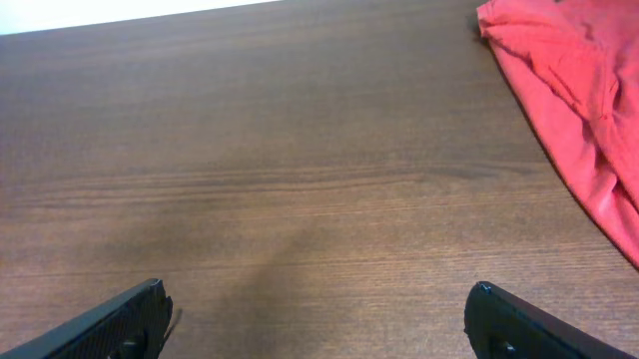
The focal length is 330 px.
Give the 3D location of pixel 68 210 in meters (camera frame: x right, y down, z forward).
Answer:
(-0.244, 0.032, 0.316)

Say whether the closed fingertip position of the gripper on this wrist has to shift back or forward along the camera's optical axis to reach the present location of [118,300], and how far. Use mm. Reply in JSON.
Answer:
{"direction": "back", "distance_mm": 19}

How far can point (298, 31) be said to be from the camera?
490mm

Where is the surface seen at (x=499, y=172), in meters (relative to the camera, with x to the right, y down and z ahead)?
(0.166, -0.006, 0.292)

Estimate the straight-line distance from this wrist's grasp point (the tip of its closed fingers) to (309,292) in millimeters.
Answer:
156

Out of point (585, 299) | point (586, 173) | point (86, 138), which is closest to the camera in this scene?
point (585, 299)

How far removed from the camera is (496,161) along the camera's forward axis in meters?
0.300

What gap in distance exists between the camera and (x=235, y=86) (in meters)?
0.417

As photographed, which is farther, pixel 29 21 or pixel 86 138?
pixel 29 21

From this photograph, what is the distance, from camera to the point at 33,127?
1.338 ft

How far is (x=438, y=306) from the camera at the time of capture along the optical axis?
22.6 centimetres

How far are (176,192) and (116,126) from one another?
0.500ft

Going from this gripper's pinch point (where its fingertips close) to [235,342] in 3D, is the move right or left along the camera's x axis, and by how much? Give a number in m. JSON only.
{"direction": "left", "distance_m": 0.057}

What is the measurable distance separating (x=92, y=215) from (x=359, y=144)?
10.64 inches

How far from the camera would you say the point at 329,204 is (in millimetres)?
289

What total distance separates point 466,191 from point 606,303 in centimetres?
11.7

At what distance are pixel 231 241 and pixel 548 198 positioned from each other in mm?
270

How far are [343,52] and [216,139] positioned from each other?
0.213m

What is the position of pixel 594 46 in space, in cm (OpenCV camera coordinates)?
(29.7, -14.1, 34.2)

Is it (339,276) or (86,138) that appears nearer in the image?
(339,276)

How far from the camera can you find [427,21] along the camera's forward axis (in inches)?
18.49

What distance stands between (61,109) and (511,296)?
0.535m

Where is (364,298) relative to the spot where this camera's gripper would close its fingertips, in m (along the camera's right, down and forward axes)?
(0.035, 0.053, 0.140)

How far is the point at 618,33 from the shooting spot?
36.3 cm

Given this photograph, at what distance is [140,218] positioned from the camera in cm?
30.0

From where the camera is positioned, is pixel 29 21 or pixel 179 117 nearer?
pixel 179 117

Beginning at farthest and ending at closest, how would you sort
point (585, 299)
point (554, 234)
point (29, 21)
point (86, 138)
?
point (29, 21)
point (86, 138)
point (554, 234)
point (585, 299)
